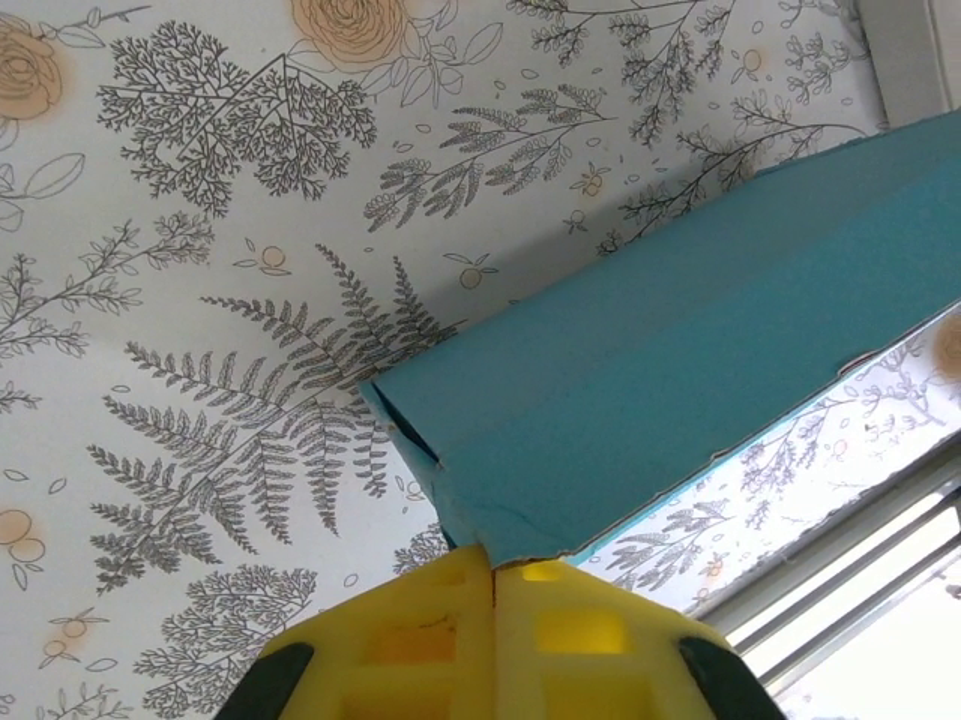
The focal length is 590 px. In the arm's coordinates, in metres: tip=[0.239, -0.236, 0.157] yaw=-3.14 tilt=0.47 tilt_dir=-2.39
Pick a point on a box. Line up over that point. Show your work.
Box: at (556, 420)
Going straight down, the gripper lands at: (366, 404)
Gap right in the picture ≈ 0.014 m
Gap up in the picture ≈ 0.023 m, after correcting for the viewing angle (in raw pixels, the point is below the landing spot)
Picture right, in the arm's axes = (cos(yaw), sin(yaw)) = (cos(-3.14), sin(-3.14)) = (-1.000, -0.002)
Picture up, in the arm's axes = (-sin(yaw), cos(yaw)) = (0.002, -1.000)
Move = gap right × picture right + gap up × picture up = 0.014 × (-1.000, -0.002) + 0.023 × (0.002, -1.000) = (-0.014, -0.023) m
New position = tip + move = (0.239, -0.236) + (-0.014, -0.023) = (0.225, -0.259) m
Length of the move = √((-0.014)² + (-0.023)²) = 0.027 m
Already lined up (within 0.02 m)? 0.027 ≥ 0.02, so no
